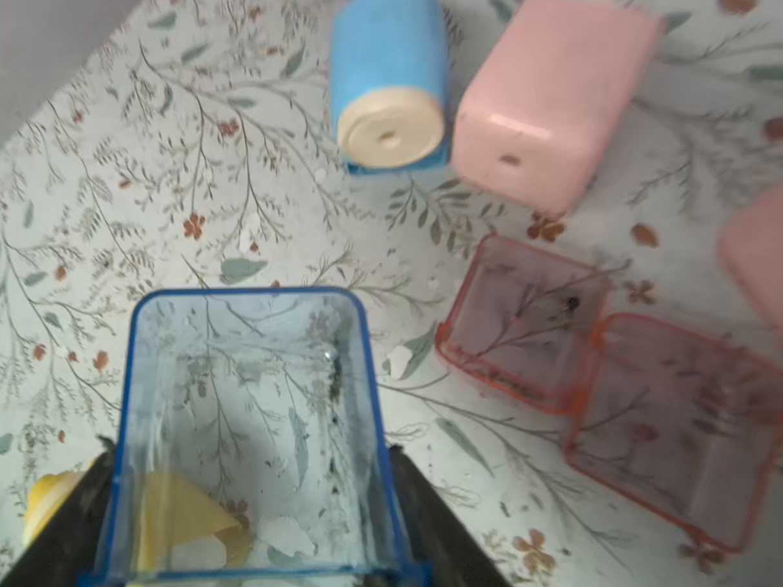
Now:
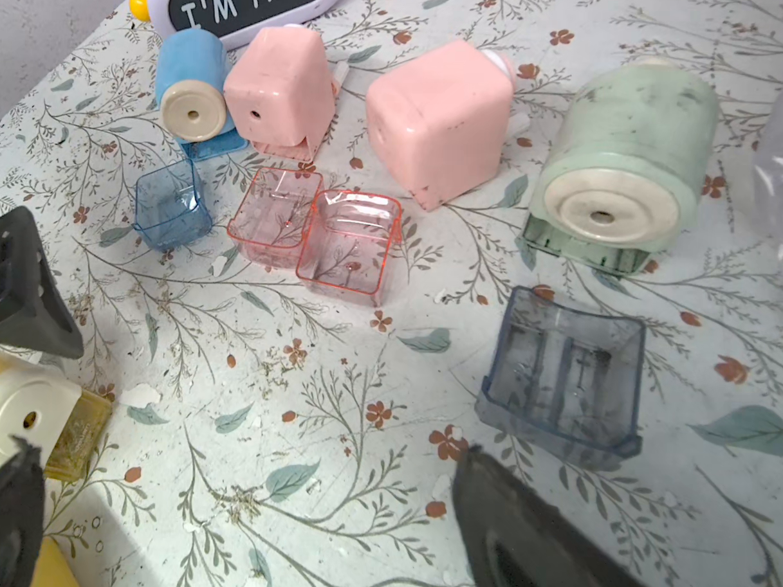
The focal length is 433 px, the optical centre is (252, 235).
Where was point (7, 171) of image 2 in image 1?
[97, 139]
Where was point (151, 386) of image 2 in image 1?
[301, 527]
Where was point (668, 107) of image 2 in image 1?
out of view
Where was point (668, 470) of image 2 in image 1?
out of view
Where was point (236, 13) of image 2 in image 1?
out of view
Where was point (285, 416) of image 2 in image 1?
out of view
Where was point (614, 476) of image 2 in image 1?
out of view
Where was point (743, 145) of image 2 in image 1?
out of view
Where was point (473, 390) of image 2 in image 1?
out of view
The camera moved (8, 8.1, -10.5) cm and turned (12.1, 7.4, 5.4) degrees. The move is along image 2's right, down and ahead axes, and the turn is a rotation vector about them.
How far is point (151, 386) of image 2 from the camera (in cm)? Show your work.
Same point in image 1: (301, 527)
Lens distortion: small, but non-square pixels can throw off triangulation
Depth by eye ≈ 28.6 cm
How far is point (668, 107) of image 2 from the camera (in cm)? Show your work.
Same point in image 1: out of view, so can't triangulate
Depth by eye ≈ 17.8 cm
